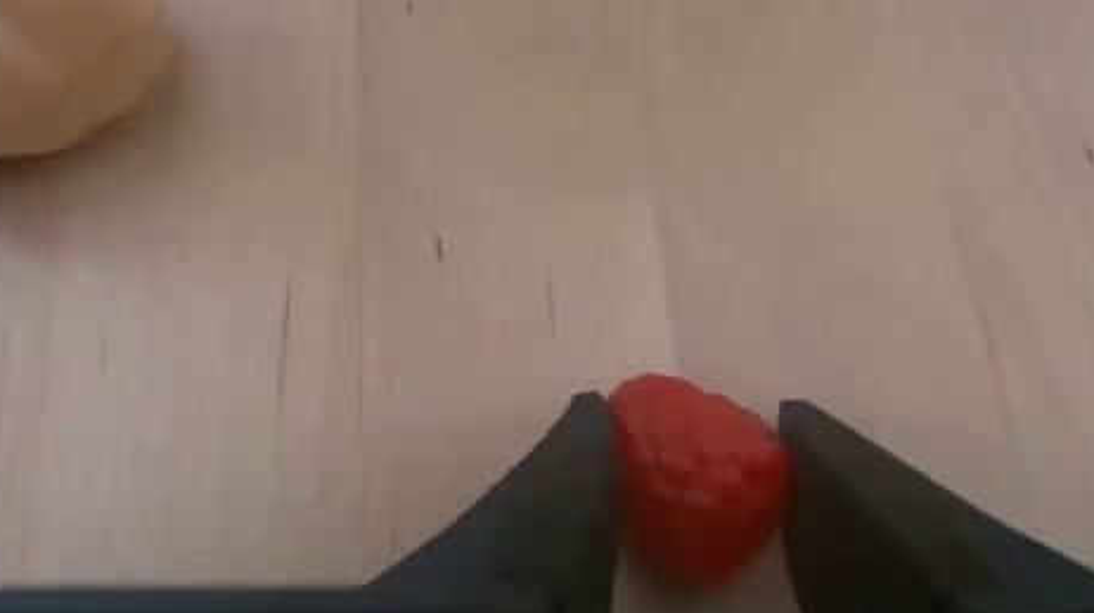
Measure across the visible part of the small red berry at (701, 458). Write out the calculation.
Physical span ~ 2.6 cm
Edges: (693, 384), (715, 588)
Span in the image = sqrt((715 - 693)**2 + (588 - 384)**2) = 205 px
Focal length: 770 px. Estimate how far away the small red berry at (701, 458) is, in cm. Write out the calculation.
Distance = focal length * physical span / span in the image = 770 * 2.6 / 205 = 9.8 cm
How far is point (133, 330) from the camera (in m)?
0.11
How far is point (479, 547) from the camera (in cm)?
6.5
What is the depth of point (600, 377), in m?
0.11
